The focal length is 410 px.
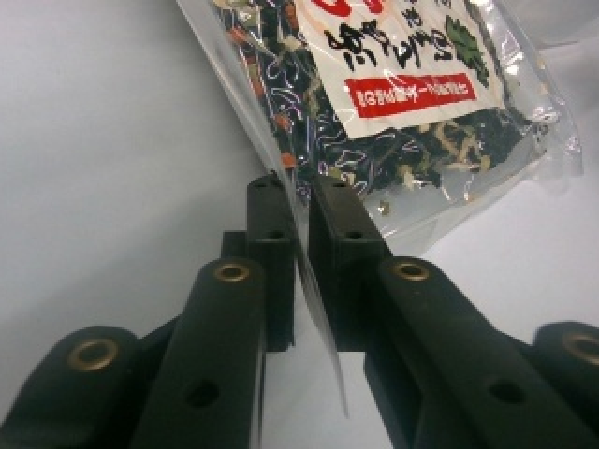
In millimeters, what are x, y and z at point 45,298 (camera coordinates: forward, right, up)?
(79, -52, -15)

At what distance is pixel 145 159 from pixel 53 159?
22 mm

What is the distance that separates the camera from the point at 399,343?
0.065 m

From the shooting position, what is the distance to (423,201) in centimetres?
13.5

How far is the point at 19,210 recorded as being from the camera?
0.271 ft

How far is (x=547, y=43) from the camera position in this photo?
12.22 inches

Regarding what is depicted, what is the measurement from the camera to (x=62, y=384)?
0.167ft

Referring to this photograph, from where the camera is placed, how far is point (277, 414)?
9.8 cm

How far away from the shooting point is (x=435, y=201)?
0.139 metres

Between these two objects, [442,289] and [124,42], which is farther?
[124,42]

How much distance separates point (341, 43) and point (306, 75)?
23mm

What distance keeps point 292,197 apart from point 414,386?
5.4cm

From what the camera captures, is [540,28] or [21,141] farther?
[540,28]

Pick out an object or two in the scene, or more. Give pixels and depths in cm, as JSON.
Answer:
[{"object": "bag", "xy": [395, 85], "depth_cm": 13.9}]

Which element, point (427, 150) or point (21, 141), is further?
point (427, 150)

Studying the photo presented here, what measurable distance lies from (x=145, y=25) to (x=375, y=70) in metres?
0.074

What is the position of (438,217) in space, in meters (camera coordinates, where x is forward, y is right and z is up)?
(0.145, 0.048, 0.002)

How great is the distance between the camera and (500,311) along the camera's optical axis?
0.162 metres
